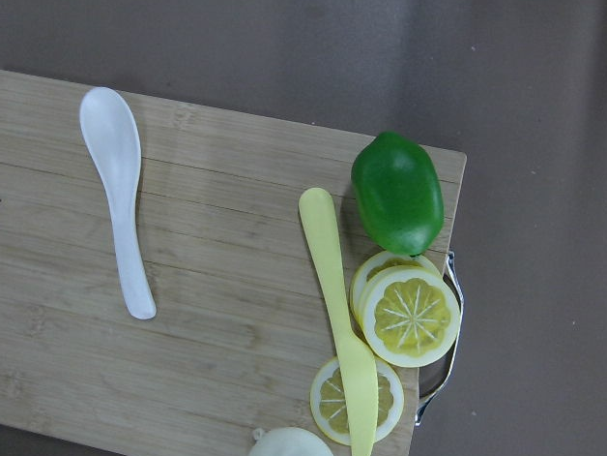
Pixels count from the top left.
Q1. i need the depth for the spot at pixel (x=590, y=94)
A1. Looks like 29.4 centimeters.

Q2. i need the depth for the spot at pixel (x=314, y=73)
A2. Looks like 30.7 centimeters.

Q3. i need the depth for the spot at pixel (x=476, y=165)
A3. Looks like 29.8 centimeters.

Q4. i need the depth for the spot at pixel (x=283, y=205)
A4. Looks like 29.1 centimeters.

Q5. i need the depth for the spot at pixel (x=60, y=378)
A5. Looks like 30.0 centimeters.

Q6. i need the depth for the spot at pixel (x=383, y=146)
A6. Looks like 24.9 centimeters.

